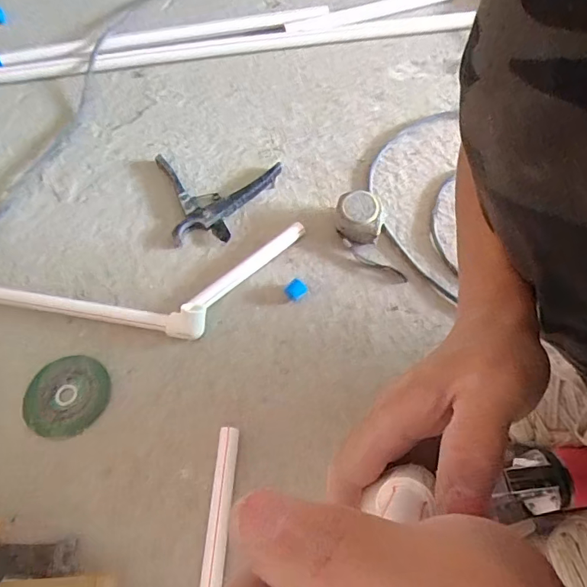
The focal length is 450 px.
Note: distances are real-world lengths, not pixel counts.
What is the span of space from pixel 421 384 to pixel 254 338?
0.344 metres

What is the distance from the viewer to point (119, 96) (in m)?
0.747

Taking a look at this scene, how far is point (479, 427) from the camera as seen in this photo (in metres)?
0.198

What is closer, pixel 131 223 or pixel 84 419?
pixel 84 419

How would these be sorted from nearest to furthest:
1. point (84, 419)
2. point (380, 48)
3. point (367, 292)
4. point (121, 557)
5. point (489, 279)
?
point (489, 279)
point (121, 557)
point (84, 419)
point (367, 292)
point (380, 48)

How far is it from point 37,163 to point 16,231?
0.394ft

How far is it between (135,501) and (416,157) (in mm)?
591

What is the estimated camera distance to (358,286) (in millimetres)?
585

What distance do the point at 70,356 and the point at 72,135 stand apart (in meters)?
0.372

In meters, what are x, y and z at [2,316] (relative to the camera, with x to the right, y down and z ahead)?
(-0.360, 0.028, 0.560)

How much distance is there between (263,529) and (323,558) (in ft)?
0.068

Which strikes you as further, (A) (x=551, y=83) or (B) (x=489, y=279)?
(B) (x=489, y=279)

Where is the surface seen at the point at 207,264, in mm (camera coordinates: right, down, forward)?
(-114, -39, 603)

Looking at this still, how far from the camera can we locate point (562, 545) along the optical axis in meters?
0.386

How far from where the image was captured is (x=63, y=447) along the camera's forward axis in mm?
486

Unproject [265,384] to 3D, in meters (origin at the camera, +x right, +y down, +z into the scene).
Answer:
(-0.032, 0.106, 0.525)

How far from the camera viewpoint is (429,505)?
210mm

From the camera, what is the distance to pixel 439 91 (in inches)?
29.97

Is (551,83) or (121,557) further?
(121,557)

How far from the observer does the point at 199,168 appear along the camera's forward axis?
26.71 inches

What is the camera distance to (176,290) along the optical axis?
58.5cm

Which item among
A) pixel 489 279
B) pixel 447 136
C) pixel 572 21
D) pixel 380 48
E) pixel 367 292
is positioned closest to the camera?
pixel 572 21

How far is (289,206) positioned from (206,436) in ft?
1.091
